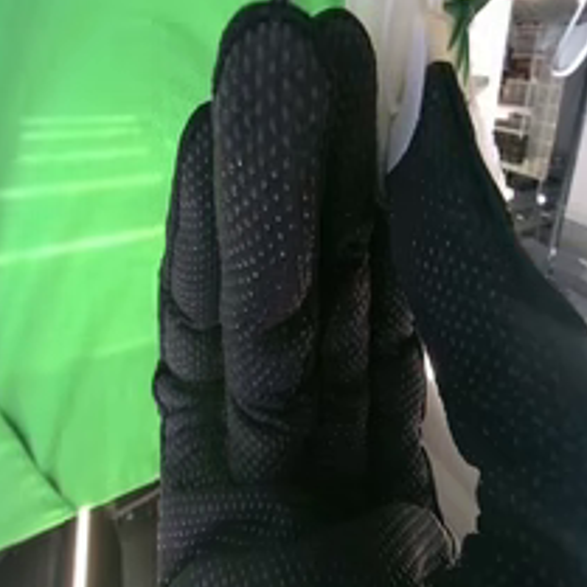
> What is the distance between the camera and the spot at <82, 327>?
104.1cm
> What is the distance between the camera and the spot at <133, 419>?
118.5cm
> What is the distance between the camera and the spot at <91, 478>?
116.3cm
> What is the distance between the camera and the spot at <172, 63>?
97.5cm
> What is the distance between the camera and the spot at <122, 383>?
113.7cm
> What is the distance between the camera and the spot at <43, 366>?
101.9cm
